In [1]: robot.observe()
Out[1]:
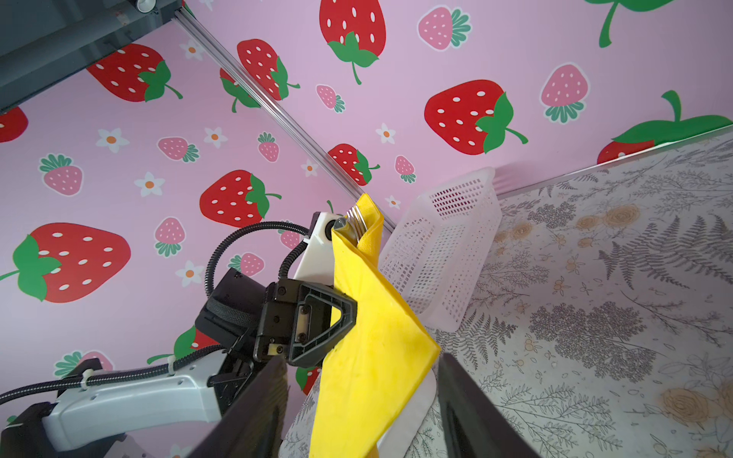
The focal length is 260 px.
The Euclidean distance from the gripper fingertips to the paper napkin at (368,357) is 0.061 m.
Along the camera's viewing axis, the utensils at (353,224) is 0.221 m out.
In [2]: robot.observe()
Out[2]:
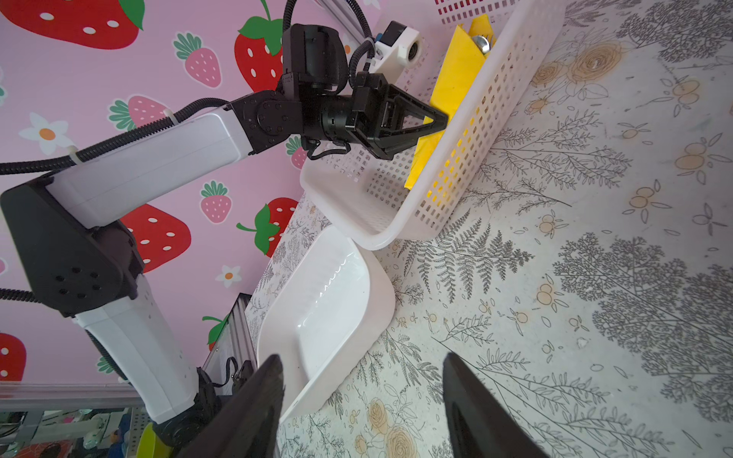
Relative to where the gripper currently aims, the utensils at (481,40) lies 0.136 m right and 0.129 m up.
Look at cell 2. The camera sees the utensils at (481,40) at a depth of 0.284 m.
